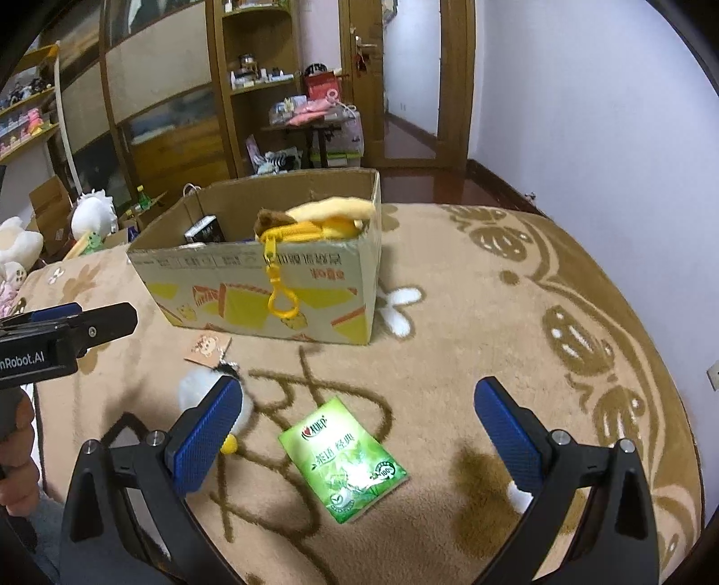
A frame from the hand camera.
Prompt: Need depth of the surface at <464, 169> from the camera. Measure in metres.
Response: 1.902 m

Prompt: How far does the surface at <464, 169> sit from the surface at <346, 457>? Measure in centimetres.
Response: 223.6 cm

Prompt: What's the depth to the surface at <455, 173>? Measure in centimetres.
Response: 189.2 cm

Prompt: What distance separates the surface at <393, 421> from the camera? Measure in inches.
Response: 7.7 in

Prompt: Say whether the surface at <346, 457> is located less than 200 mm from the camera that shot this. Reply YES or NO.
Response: YES

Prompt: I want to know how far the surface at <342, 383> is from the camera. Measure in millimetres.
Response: 222 mm

